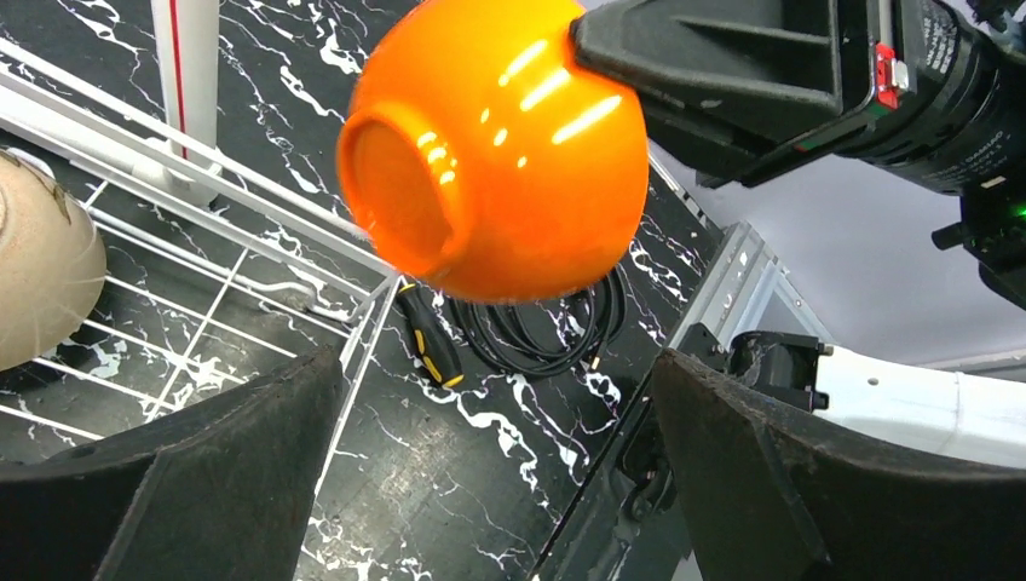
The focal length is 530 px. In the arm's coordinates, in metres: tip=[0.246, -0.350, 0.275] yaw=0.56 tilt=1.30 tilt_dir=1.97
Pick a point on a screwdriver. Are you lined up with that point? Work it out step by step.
Screwdriver: at (436, 350)
Going straight down, the gripper lands at: (313, 441)
Gap right in the picture ~ 0.076 m
Gap up in the picture ~ 0.069 m
Picture right, in the arm's axes = (cos(yaw), sin(yaw)) = (cos(0.56), sin(0.56)) = (0.847, 0.531)
Picture up, in the arm's axes = (-sin(yaw), cos(yaw)) = (-0.531, 0.847)
Move = gap right * picture right + gap up * picture up = 0.076 * (0.847, 0.531) + 0.069 * (-0.531, 0.847) = (0.028, 0.099) m
New position = tip + move = (0.246, -0.350) + (0.028, 0.099) = (0.274, -0.251) m
Length of the move = sqrt(0.028**2 + 0.099**2) = 0.103 m
Lined up (within 0.02 m)? 0.103 >= 0.02, so no
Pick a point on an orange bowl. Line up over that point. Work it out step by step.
Orange bowl: at (493, 154)
Going straight down, the gripper lands at: (313, 441)
Gap right in the picture ~ -0.013 m (as if seen from straight overhead; perspective puts the point's pixel right of the landing spot)
Gap up in the picture ~ 0.051 m
Picture right, in the arm's axes = (cos(yaw), sin(yaw)) = (cos(0.56), sin(0.56)) = (0.847, 0.531)
Picture up, in the arm's axes = (-sin(yaw), cos(yaw)) = (-0.531, 0.847)
Move = gap right * picture right + gap up * picture up = -0.013 * (0.847, 0.531) + 0.051 * (-0.531, 0.847) = (-0.038, 0.036) m
New position = tip + move = (0.246, -0.350) + (-0.038, 0.036) = (0.208, -0.314) m
Length of the move = sqrt((-0.038)**2 + 0.036**2) = 0.052 m
Already lined up (within 0.02 m)? 0.052 >= 0.02, so no
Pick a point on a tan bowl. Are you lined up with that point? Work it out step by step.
Tan bowl: at (51, 245)
Going straight down, the gripper lands at: (313, 441)
Gap right in the picture ~ -0.145 m
Gap up in the picture ~ 0.071 m
Picture right, in the arm's axes = (cos(yaw), sin(yaw)) = (cos(0.56), sin(0.56)) = (0.847, 0.531)
Picture up, in the arm's axes = (-sin(yaw), cos(yaw)) = (-0.531, 0.847)
Move = gap right * picture right + gap up * picture up = -0.145 * (0.847, 0.531) + 0.071 * (-0.531, 0.847) = (-0.161, -0.017) m
New position = tip + move = (0.246, -0.350) + (-0.161, -0.017) = (0.085, -0.367) m
Length of the move = sqrt((-0.161)**2 + (-0.017)**2) = 0.162 m
Lined up (within 0.02 m)? 0.162 >= 0.02, so no
